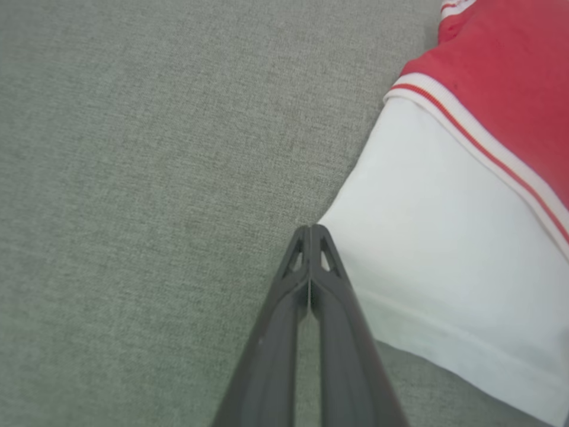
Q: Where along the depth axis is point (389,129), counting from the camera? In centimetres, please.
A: 14
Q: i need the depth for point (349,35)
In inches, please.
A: 7
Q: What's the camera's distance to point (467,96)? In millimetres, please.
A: 146
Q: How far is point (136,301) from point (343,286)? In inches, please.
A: 3
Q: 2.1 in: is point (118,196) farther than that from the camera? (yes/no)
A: Yes
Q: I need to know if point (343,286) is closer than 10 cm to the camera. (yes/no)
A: Yes
